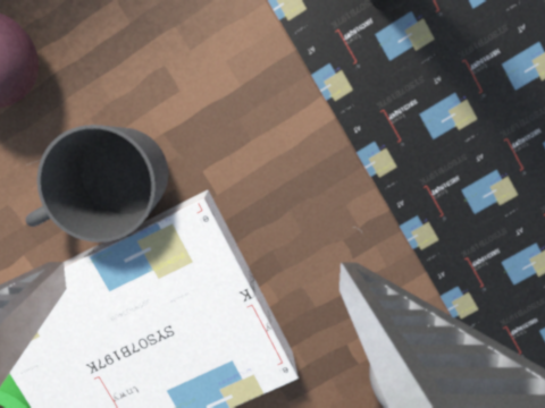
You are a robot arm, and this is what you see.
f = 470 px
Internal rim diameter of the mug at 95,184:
7.2 cm
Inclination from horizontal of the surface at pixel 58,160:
88°
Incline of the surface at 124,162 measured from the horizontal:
0°
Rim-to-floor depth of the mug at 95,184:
7.0 cm
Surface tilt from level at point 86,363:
0°
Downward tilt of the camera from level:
79°
